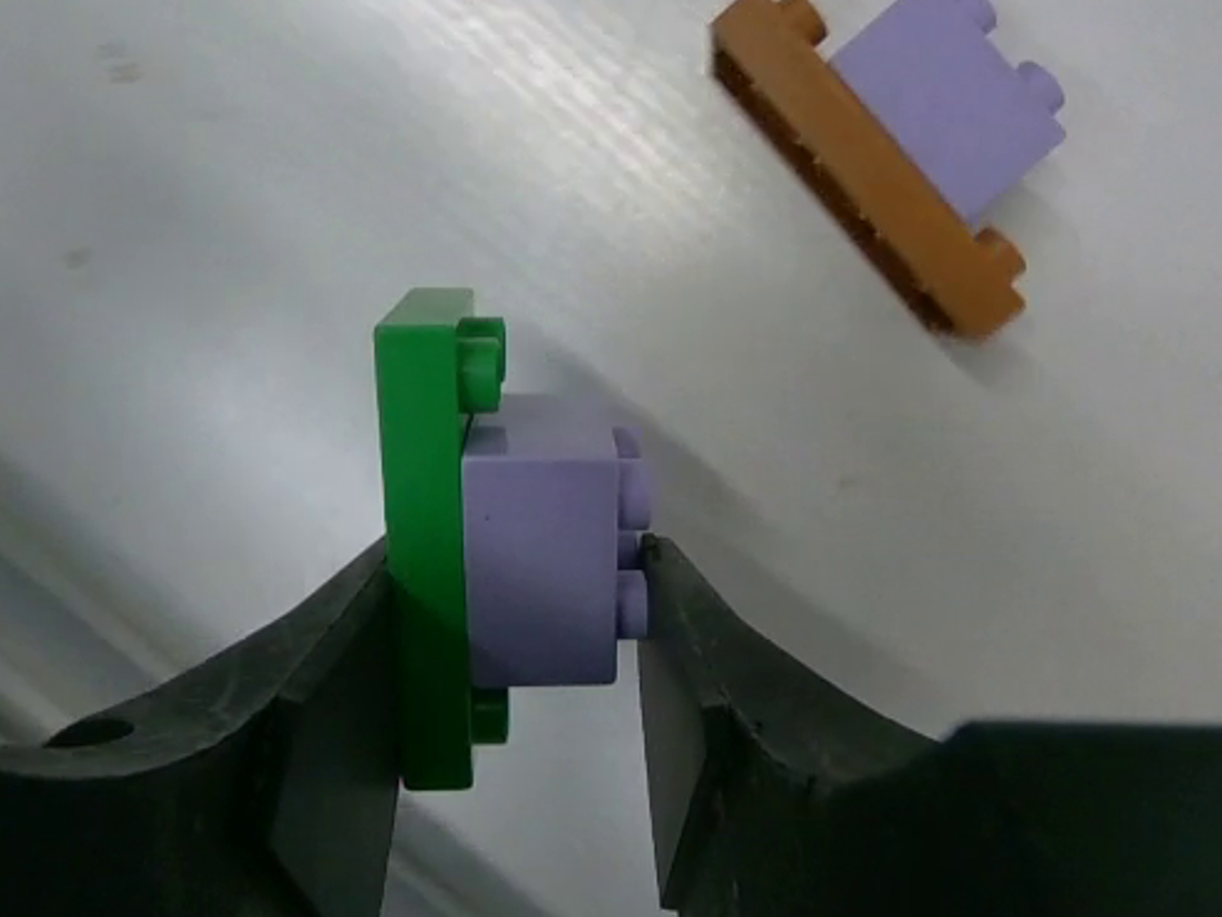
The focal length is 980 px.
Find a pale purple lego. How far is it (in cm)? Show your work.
Location: (970, 112)
Opposite edges: (890, 9), (1026, 169)
Span in pixels = sqrt((1026 - 890)**2 + (169 - 9)**2) = 210 px
Real span ~ 3.1 cm
Distance from the camera = focal length * real span / span in pixels = 980 * 3.1 / 210 = 14.5 cm
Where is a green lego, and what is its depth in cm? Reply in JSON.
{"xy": [439, 355], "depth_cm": 11.1}
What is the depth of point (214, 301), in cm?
19.7
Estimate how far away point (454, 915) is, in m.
0.21
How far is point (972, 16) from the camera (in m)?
0.14
